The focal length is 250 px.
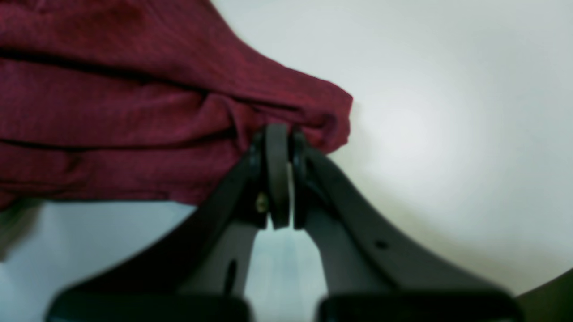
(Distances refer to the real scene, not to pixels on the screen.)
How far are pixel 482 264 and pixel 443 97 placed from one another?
0.104 m

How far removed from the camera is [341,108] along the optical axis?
12.4 centimetres

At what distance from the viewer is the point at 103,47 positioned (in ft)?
0.380

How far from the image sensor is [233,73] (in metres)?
0.123

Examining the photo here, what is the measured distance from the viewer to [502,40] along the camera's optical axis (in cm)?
13.9

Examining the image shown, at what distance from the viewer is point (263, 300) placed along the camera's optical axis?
0.142 meters

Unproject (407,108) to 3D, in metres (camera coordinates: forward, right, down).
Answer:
(0.139, 0.068, -0.030)

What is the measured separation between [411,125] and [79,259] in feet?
0.658

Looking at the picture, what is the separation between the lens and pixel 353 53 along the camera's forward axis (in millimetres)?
135

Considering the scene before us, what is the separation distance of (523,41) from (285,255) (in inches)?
7.29

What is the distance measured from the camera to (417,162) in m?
0.141

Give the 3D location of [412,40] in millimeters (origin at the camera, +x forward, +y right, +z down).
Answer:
(136, 69, -67)

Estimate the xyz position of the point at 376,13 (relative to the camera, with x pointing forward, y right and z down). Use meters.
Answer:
(0.134, 0.049, -0.081)

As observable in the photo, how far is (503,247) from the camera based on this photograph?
148 mm

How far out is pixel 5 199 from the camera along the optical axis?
0.121 metres

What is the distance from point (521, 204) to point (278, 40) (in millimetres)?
173

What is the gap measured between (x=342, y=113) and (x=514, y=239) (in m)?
0.134

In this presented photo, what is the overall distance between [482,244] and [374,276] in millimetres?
142
